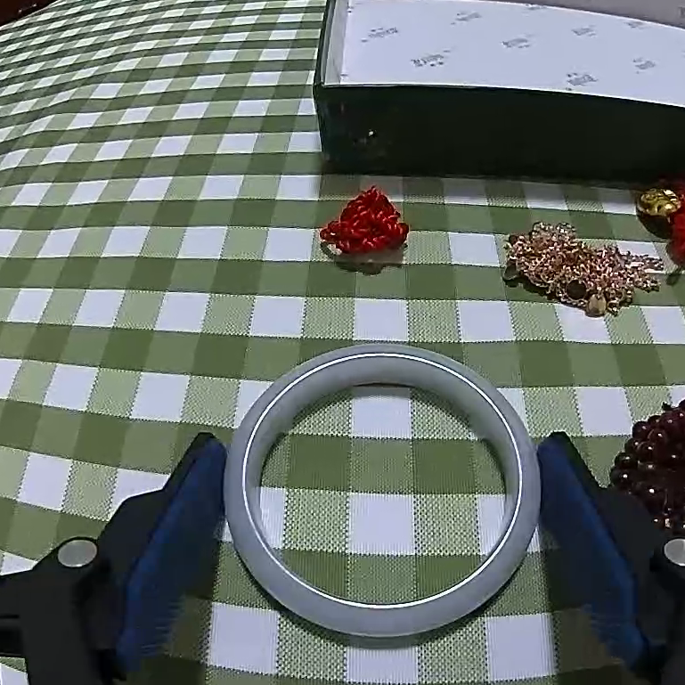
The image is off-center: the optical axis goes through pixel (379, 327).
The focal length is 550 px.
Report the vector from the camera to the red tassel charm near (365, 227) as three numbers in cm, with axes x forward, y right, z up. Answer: (16.0, -0.5, 2.3)
